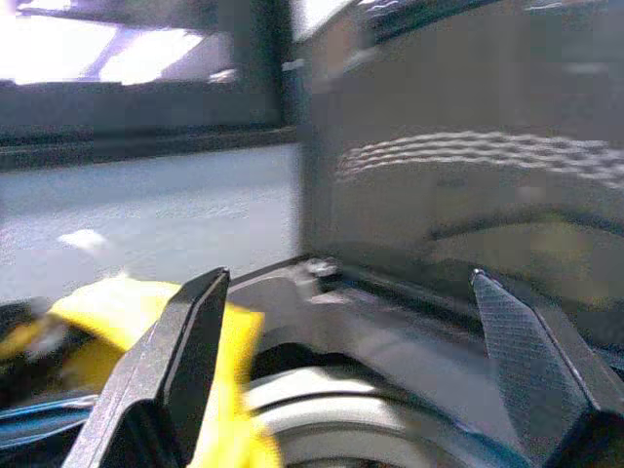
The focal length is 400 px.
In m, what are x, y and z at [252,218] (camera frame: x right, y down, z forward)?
(-0.103, -0.018, 0.679)

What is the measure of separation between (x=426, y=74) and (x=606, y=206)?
171 millimetres

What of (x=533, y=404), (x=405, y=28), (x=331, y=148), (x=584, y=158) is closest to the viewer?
(x=533, y=404)

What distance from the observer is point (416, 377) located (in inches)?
15.05

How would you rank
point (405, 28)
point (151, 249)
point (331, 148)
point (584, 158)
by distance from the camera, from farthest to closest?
point (151, 249)
point (331, 148)
point (405, 28)
point (584, 158)

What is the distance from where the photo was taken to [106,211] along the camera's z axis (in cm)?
55.5

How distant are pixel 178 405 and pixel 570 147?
0.28 metres

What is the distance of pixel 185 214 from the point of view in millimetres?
628

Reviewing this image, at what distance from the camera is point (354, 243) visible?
44.0 cm

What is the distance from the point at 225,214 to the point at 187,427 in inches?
23.71

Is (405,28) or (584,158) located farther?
(405,28)

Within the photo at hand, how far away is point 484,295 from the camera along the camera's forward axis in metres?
0.11

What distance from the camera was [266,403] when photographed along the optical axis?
1.415ft

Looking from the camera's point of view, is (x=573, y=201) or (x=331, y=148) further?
(x=331, y=148)

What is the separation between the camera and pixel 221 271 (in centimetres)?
11.3

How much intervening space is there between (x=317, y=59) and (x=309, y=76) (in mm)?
21

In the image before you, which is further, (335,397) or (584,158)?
(335,397)

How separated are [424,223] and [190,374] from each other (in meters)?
0.31

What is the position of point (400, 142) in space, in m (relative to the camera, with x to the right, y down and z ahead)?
(0.082, -0.081, 0.368)

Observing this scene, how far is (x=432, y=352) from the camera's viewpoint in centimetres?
35.5

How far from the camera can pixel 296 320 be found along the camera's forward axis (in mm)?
449

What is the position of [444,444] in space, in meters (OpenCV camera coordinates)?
(0.129, 0.209, 0.384)

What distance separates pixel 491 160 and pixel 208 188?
45.8 cm
